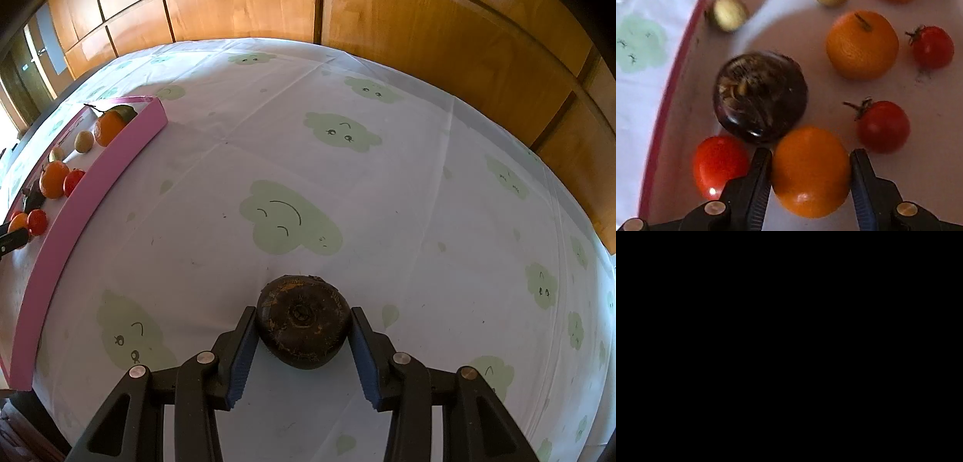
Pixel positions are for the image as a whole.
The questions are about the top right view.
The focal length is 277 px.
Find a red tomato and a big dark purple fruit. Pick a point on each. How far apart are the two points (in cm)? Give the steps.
Red tomato: at (719, 165), depth ≈ 10.5 cm
Big dark purple fruit: at (761, 96), depth ≈ 12.4 cm
Difference in the image plane ≈ 3.1 cm
Depth difference = 12.4 - 10.5 = 1.9 cm
Distance = √(difference in the image plane² + depth difference²) = √(3.1² + 1.9²) = 3.6 cm
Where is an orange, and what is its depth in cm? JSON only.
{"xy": [810, 172], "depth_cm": 9.7}
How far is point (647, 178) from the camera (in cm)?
9.7
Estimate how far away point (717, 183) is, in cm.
10.3
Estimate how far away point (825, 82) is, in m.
0.160
